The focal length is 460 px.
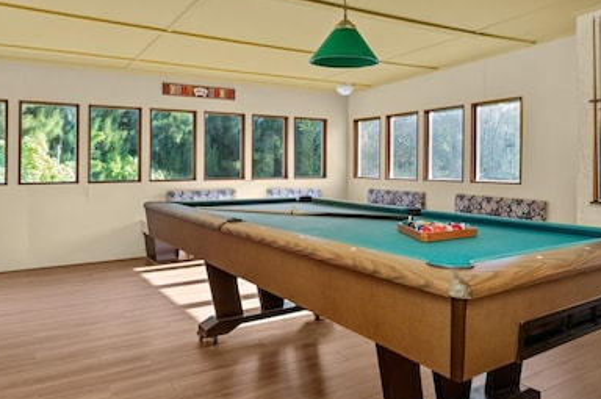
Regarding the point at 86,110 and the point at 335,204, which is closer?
the point at 335,204

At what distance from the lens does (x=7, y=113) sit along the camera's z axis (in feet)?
18.2

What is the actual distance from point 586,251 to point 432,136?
16.5 feet

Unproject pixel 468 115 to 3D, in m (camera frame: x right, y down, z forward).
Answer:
(2.15, -1.10, 5.97)

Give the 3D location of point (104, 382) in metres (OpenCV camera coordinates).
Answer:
(-1.19, 1.09, 2.83)

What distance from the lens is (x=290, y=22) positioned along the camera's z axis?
4.20 meters

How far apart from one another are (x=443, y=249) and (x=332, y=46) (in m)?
1.36

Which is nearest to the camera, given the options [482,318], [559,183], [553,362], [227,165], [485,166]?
[482,318]

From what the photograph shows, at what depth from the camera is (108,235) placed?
627cm

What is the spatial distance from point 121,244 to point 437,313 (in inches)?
224

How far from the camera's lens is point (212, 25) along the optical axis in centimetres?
427

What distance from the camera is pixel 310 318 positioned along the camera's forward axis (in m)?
4.06

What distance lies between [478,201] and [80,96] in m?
5.27

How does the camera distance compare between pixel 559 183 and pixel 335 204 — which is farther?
pixel 559 183

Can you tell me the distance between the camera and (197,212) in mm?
3174

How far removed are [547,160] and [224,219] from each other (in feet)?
13.0

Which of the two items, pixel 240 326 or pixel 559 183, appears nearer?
pixel 240 326

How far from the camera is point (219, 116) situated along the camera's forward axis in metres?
7.01

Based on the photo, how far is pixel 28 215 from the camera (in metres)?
5.75

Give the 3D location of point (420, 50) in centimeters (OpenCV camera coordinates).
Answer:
(138, -173, 530)

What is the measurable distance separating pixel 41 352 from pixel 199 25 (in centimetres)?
303

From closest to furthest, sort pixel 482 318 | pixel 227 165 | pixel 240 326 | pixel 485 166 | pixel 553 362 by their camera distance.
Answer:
1. pixel 482 318
2. pixel 553 362
3. pixel 240 326
4. pixel 485 166
5. pixel 227 165

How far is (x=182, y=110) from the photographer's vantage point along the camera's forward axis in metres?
6.68
